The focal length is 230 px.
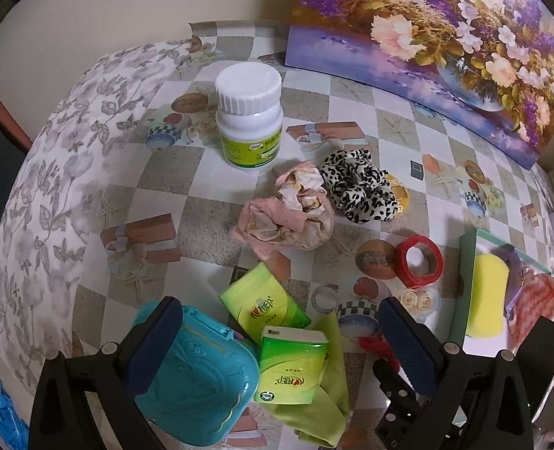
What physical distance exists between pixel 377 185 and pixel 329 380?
176 millimetres

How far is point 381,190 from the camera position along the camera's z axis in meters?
0.197

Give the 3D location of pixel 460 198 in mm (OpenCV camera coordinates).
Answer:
(249, -38, 243)

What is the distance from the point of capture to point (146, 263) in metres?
0.201

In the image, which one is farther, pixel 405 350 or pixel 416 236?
pixel 416 236

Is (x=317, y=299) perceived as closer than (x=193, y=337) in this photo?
No

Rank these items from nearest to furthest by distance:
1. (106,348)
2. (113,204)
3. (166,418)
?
(106,348), (166,418), (113,204)

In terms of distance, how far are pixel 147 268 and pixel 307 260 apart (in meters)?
0.155

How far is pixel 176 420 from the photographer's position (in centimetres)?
8.9

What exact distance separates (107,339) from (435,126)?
1.698ft

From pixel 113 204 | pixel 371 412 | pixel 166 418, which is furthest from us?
pixel 113 204

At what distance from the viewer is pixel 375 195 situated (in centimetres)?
19.1

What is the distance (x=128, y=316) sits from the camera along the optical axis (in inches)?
7.19

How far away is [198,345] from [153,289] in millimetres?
116

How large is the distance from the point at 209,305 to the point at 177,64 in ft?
1.242

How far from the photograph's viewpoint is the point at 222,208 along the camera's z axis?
8.76 inches

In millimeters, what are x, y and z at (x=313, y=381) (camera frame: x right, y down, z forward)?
(27, 117, 145)

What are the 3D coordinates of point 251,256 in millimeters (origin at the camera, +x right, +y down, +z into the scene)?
(-23, 29, 210)

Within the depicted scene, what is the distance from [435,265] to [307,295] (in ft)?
0.467

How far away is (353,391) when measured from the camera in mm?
172

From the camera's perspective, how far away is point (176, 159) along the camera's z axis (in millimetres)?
239

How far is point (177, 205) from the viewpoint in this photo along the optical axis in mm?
221

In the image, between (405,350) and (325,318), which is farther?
(325,318)
